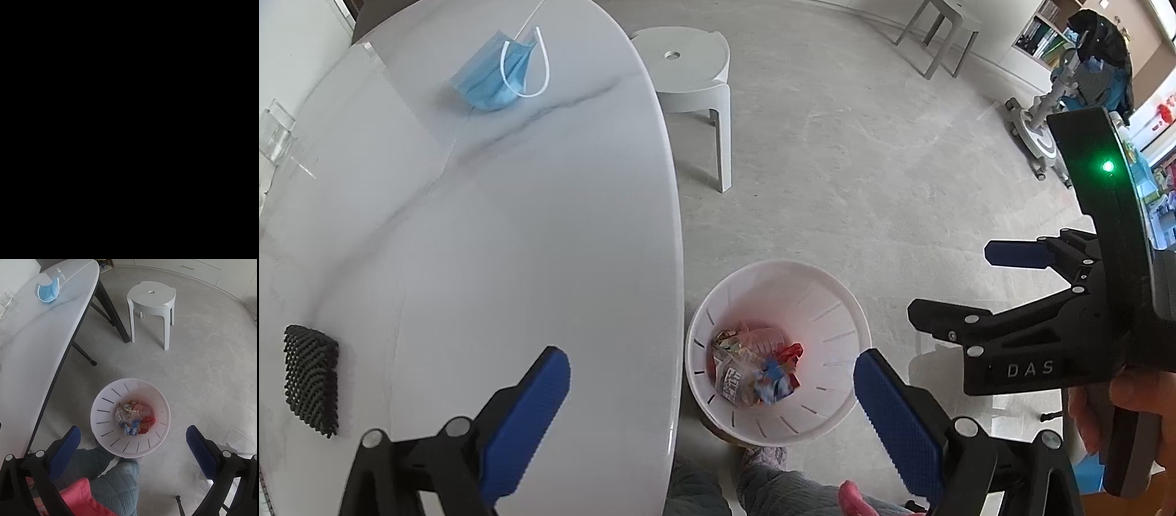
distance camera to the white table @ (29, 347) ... 24 cm
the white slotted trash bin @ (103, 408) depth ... 46 cm
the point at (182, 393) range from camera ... 85 cm
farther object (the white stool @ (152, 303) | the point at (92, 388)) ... The point at (92, 388)
